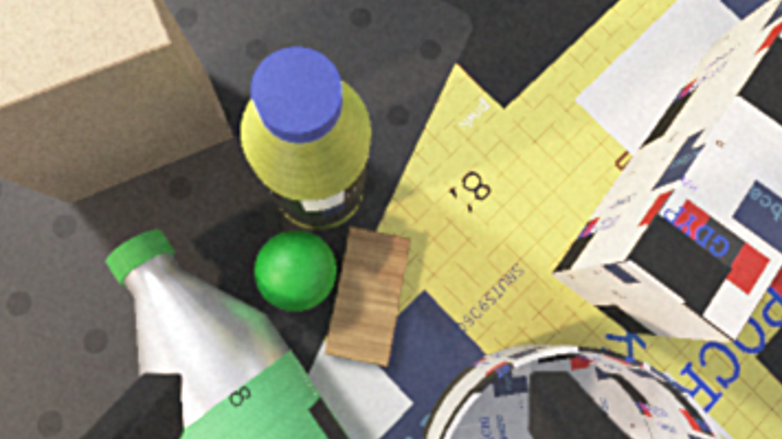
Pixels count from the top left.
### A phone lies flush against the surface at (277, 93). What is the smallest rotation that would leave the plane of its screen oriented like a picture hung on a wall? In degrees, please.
90 degrees

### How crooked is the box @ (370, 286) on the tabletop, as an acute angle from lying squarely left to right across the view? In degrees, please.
79 degrees

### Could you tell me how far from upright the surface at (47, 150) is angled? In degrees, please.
0 degrees

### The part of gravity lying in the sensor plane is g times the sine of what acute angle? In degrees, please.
9 degrees

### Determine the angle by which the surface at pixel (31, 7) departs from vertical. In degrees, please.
90 degrees

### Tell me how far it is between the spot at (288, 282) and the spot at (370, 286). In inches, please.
2.1 inches

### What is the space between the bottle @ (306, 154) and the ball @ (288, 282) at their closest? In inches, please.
0.2 inches

